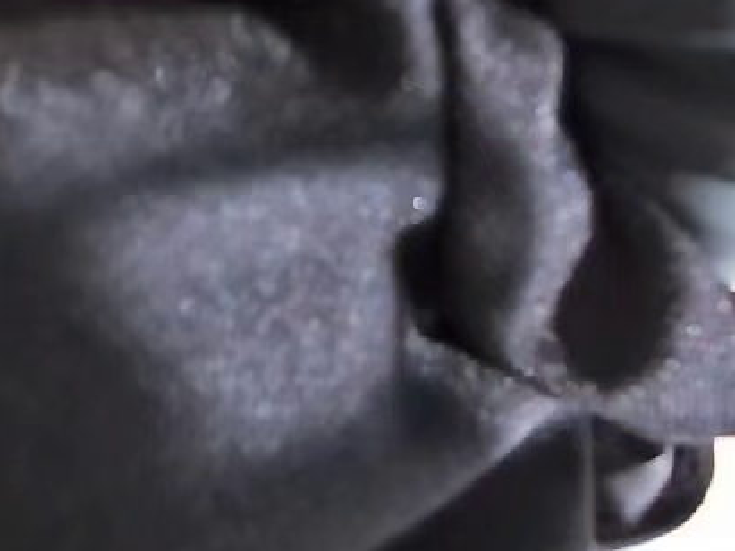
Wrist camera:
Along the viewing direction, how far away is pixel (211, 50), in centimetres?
Roughly 5.7 cm.

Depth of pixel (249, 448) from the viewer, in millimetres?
Estimated at 56 mm.

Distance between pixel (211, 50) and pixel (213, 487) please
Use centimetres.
About 4.3 cm, straight-line.

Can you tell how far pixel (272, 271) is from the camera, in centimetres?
Maybe 5.8 cm.

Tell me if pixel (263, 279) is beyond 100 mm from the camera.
no

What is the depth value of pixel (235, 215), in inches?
2.2 in.

